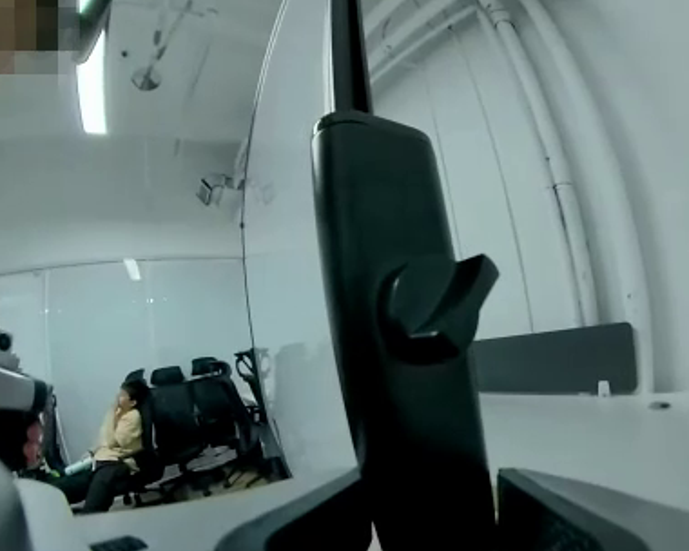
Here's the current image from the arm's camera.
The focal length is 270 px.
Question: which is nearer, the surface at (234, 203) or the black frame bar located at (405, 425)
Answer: the black frame bar located at (405, 425)

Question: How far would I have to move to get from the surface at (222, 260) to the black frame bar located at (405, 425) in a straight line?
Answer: roughly 3.70 metres

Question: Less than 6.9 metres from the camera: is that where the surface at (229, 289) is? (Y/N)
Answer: Y

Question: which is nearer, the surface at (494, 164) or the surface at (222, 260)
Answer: the surface at (494, 164)

